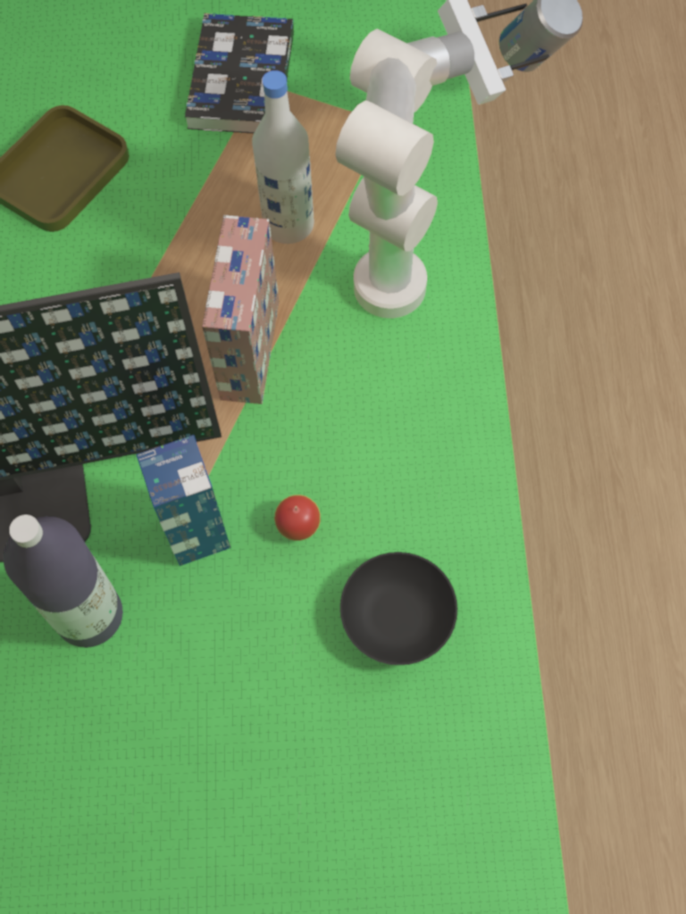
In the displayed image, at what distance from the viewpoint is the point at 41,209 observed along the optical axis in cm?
174.2

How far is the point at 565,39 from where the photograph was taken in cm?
159.0

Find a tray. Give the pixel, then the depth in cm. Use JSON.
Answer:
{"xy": [60, 167], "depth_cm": 177.3}

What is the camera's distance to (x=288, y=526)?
1480 millimetres

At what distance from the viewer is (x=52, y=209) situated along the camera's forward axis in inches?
68.55

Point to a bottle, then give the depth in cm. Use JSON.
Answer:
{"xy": [62, 580], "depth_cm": 125.6}

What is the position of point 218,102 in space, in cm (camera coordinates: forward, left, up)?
(178.7, 19.2, 54.7)

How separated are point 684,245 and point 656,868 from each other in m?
1.37

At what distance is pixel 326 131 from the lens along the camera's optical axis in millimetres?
1797

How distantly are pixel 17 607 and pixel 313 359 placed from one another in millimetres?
521

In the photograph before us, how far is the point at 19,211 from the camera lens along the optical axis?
172.8cm

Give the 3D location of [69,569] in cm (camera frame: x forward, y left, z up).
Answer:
(125.6, 29.6, -12.1)

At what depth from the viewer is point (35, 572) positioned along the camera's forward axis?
1237mm

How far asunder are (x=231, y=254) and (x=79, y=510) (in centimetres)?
39.2

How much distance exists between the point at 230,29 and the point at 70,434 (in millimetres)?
804

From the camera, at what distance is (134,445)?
146.8 cm

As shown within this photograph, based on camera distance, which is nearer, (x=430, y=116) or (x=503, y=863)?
(x=503, y=863)

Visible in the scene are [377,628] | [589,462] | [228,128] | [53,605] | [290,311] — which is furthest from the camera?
[589,462]

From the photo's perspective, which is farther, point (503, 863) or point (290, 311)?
point (290, 311)
